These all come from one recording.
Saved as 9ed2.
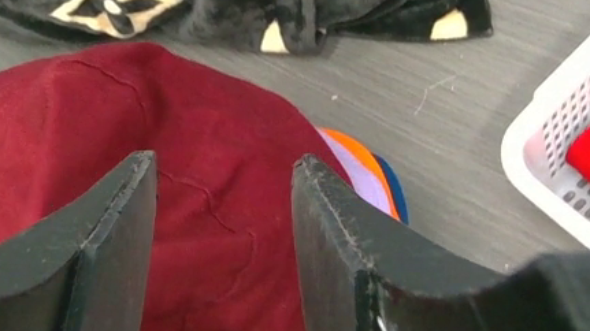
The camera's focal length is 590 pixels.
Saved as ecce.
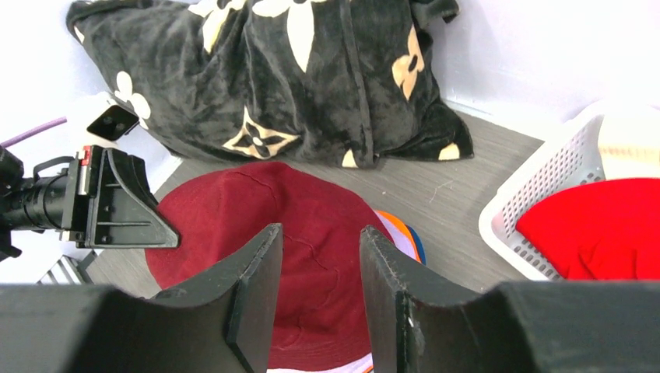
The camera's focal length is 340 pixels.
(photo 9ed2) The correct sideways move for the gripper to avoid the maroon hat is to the right.
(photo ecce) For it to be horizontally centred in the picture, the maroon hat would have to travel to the right.
